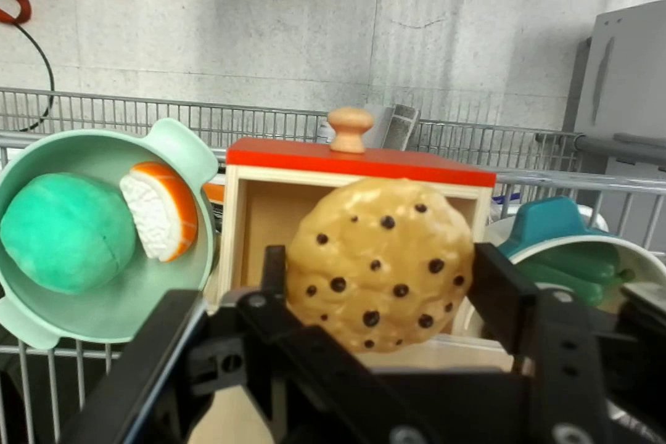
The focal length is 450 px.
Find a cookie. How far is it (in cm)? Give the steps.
Pixel: (381, 272)
Edges: (377, 351), (382, 178)
Size in the image = sqrt((382 - 377)^2 + (351 - 178)^2) = 173 px
True size ≈ 6.4 cm
Depth = focal length * true size / size in the image = 450 * 6.4 / 173 = 16.6 cm
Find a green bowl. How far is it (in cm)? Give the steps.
Pixel: (107, 330)
Edges: (93, 130), (118, 342)
Size in the image = sqrt((118 - 93)^2 + (342 - 130)^2) = 213 px
True size ≈ 11.6 cm
Depth = focal length * true size / size in the image = 450 * 11.6 / 213 = 24.5 cm
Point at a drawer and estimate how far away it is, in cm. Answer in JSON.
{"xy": [289, 156], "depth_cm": 18.6}
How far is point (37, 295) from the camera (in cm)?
25.3
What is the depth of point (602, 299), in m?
0.27
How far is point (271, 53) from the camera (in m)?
0.93
